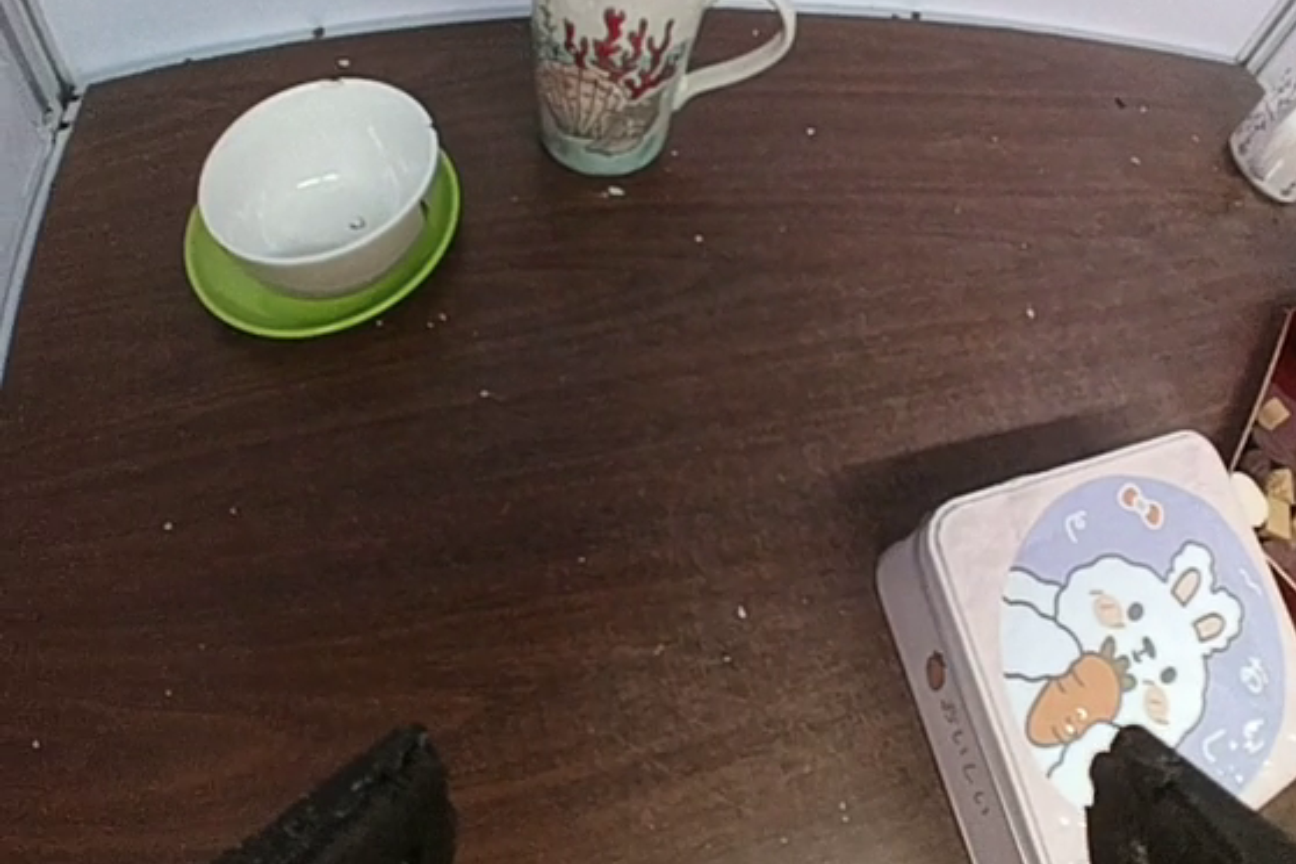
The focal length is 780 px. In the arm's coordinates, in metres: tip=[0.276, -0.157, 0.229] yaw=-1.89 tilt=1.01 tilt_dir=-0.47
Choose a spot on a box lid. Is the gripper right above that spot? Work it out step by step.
Box lid: at (1102, 586)
Spot straight below the gripper: (645, 804)
Error right in the image ≈ 0.177 m
Error up in the image ≈ 0.082 m
Image right, in the arm's axes = (cos(yaw), sin(yaw)) = (cos(-1.89), sin(-1.89)) = (-0.314, -0.949)
Image up, in the arm's axes = (-sin(yaw), cos(yaw)) = (0.949, -0.314)
Move = error right × image right + error up × image up = 0.177 × (-0.314, -0.949) + 0.082 × (0.949, -0.314) = (0.022, -0.194) m
Goal = tip + move = (0.276, -0.157) + (0.022, -0.194) = (0.298, -0.351) m
Length of the move = √(0.022² + (-0.194)²) = 0.195 m
Lined up (within 0.02 m)? 0.195 ≥ 0.02, so no
